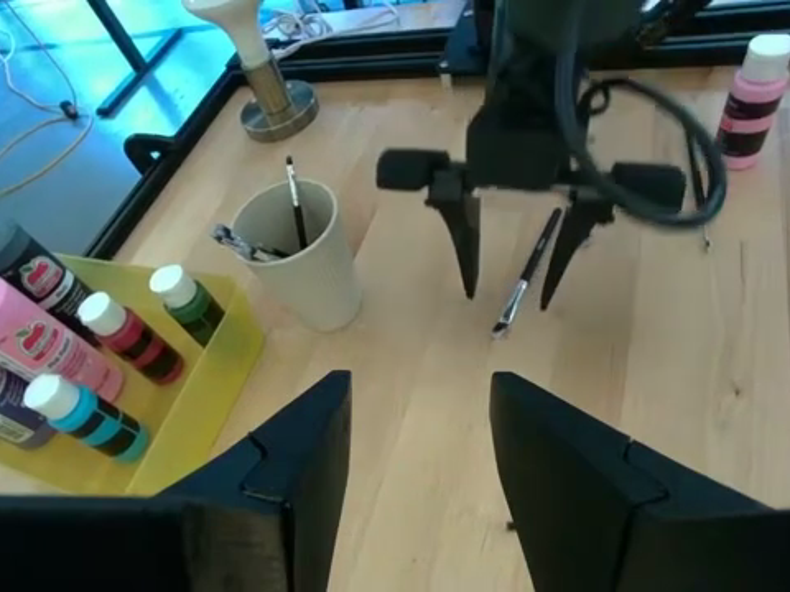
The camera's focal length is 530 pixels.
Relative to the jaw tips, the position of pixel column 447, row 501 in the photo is lower.
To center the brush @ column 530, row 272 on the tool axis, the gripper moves 117 millimetres right and 68 millimetres down.
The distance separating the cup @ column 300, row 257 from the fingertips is 259 millimetres.
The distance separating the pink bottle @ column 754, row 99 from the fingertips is 418 millimetres.
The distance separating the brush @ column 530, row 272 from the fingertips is 340 millimetres.
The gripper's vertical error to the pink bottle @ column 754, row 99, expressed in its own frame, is 63 millimetres up.
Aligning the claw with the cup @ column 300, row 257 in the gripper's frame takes 58 millimetres left and 39 millimetres down.
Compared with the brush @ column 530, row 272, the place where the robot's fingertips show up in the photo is lower.
